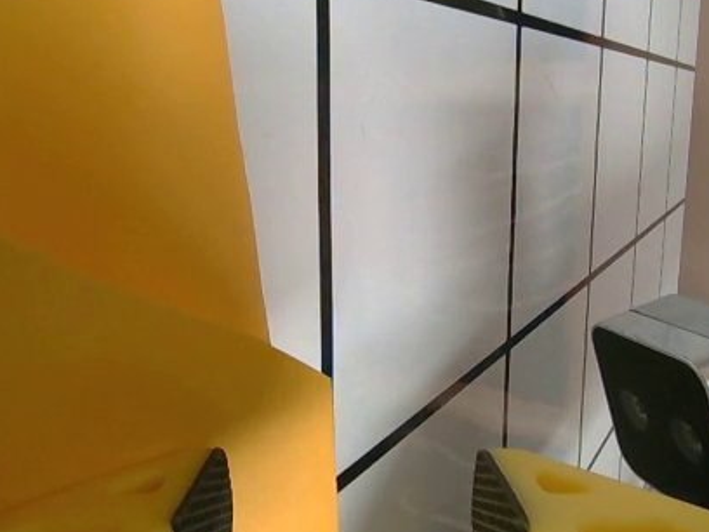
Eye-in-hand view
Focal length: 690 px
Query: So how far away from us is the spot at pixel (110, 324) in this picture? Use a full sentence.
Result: In camera coordinates, the spot at pixel (110, 324) has a depth of 8.1 cm.
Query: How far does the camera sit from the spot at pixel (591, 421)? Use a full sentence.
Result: Looking through the camera, the spot at pixel (591, 421) is about 33.6 cm away.
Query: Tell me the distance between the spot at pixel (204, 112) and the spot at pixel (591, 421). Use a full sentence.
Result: The segment joining the spot at pixel (204, 112) and the spot at pixel (591, 421) has a length of 29.2 cm.
